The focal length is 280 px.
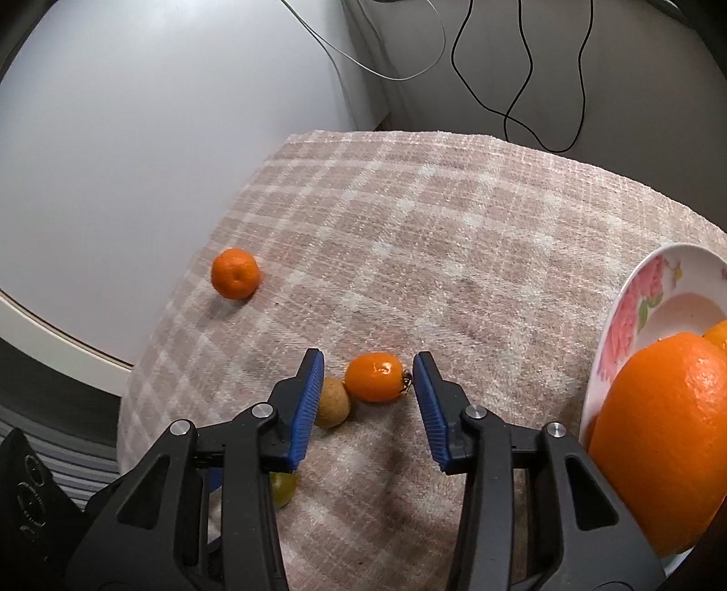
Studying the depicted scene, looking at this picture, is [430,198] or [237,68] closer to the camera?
[430,198]

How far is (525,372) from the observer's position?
0.115m

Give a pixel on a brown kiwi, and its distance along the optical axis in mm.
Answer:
(334, 402), 123 mm

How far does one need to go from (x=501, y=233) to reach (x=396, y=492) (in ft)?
0.505

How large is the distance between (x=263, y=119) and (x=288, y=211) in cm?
17.5

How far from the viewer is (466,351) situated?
0.131 metres

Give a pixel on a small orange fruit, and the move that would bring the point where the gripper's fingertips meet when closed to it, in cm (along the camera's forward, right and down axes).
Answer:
[373,377], offset (-0.5, 0.3, 0.5)

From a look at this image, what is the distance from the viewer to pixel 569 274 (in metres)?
0.127

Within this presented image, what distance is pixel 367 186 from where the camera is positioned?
0.211 metres

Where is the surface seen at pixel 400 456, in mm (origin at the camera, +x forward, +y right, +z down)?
(117, 17, 82)

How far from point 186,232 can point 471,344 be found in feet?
0.992

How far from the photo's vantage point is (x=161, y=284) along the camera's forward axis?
0.838 feet

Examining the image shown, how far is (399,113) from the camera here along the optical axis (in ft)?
1.617

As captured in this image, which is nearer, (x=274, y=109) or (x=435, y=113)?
(x=274, y=109)

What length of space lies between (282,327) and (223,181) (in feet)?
0.725

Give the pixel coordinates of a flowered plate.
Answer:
(631, 313)

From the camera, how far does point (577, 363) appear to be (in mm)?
105

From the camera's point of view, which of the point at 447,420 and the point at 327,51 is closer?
the point at 447,420

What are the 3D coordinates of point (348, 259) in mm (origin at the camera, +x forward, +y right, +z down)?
(183, -11, -18)

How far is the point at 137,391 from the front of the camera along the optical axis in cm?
19.8
